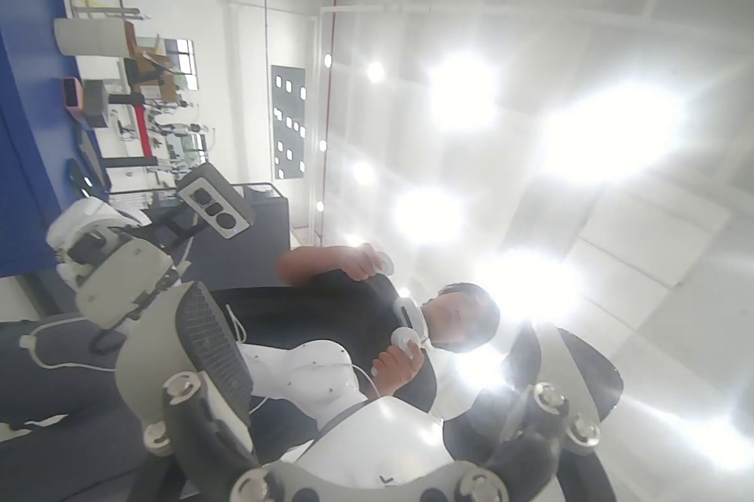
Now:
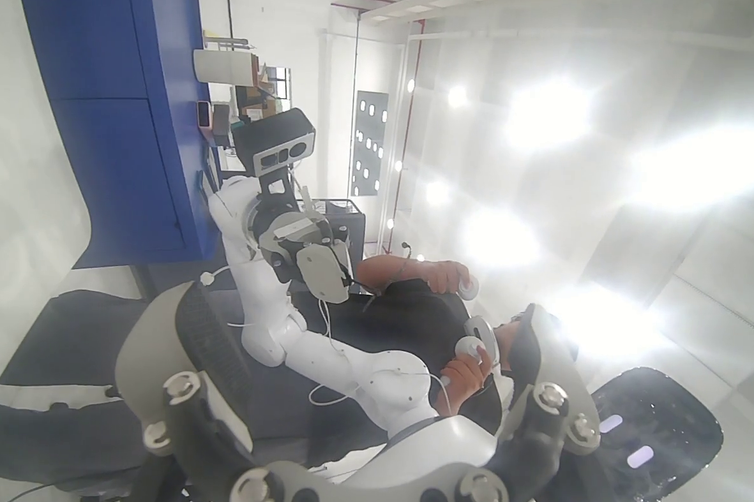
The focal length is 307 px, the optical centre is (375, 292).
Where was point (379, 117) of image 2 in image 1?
[297, 94]
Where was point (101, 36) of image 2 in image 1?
out of view
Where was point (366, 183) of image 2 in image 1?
[291, 165]
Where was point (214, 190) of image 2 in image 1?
[96, 183]
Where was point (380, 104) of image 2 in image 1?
[297, 80]
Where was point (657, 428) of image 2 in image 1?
hidden
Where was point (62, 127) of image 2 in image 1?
out of view
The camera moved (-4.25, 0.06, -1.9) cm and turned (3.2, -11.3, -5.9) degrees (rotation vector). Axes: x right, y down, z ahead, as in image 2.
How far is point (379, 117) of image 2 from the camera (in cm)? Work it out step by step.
In image 1: (297, 94)
Lens distortion: small
Without the rotation = (297, 94) rotated by (-3.2, 11.3, 5.9) degrees = (379, 118)
Shift in y = 118 - 117 = 1 px, too small to triangulate
Depth: about 663.9 cm
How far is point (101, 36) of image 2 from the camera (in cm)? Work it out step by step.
In image 1: out of view, so can't triangulate
Depth: about 40.0 cm
